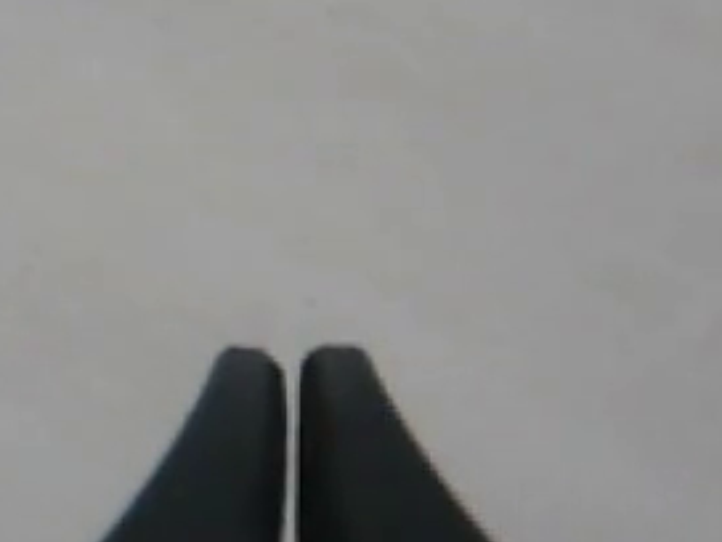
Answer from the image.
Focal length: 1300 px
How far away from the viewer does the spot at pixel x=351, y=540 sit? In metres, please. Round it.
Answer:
0.09 metres
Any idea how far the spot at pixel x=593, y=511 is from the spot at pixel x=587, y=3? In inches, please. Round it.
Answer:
8 inches
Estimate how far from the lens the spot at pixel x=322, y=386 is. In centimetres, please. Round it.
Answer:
11 centimetres
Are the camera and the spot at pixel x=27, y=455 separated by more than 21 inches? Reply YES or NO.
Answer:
NO
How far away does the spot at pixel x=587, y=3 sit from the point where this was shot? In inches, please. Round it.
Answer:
17 inches
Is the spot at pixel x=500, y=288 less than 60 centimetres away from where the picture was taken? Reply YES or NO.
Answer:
YES
